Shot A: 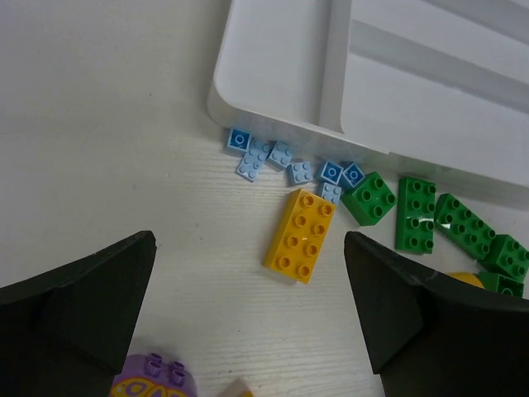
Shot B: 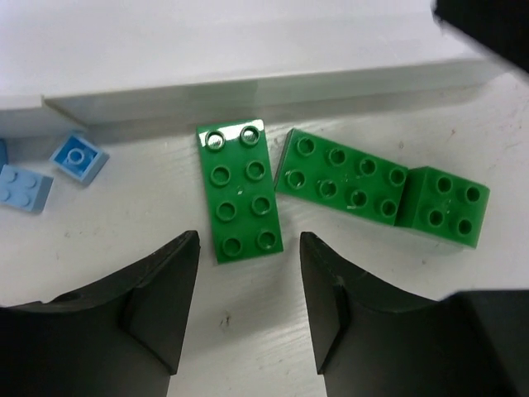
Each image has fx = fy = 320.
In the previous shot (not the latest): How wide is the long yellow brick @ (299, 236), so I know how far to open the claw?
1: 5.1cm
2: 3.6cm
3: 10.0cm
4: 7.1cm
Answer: 2: 3.6cm
